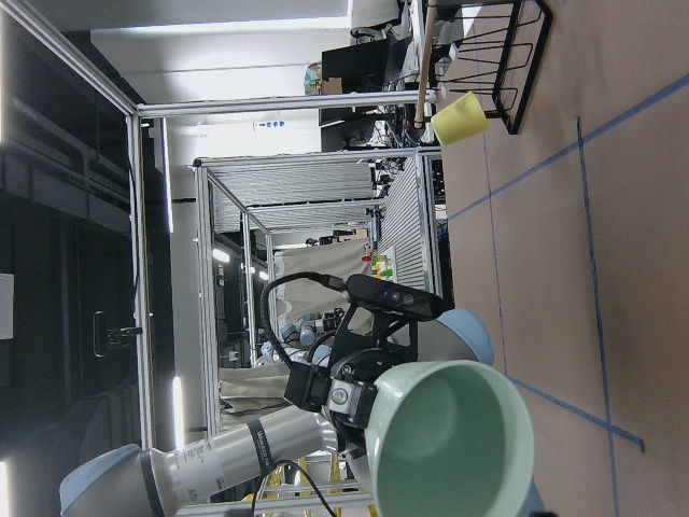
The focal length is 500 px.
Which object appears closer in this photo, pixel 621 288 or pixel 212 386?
pixel 621 288

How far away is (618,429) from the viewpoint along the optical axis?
26.18 inches

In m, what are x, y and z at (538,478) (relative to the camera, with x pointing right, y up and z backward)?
(0.367, -0.422, -0.944)

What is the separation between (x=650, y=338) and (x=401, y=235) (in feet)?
7.153

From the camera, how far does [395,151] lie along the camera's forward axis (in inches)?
85.11

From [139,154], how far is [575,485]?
1369 mm

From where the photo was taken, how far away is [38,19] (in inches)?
40.73

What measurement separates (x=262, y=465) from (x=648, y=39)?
0.746 meters

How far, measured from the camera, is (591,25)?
0.653 metres

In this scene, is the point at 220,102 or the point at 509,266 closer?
the point at 509,266

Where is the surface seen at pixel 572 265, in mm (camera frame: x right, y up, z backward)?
(346, -13, -760)

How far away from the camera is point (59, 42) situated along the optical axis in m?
1.102

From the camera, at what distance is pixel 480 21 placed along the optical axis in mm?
1080

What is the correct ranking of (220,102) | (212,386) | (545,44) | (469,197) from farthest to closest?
(212,386)
(220,102)
(469,197)
(545,44)

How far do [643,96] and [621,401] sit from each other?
38.3cm

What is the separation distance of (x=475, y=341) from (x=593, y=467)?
39.8cm

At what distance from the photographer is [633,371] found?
2.032 feet

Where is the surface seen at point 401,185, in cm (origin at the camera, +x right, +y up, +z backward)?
(29.2, 37.6, -263.4)

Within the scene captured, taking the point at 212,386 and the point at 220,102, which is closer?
the point at 220,102

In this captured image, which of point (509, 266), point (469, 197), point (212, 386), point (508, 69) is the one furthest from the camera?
point (212, 386)

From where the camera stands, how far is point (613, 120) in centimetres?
62.3

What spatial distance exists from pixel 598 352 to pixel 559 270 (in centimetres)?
15.1

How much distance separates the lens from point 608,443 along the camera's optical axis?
688 mm
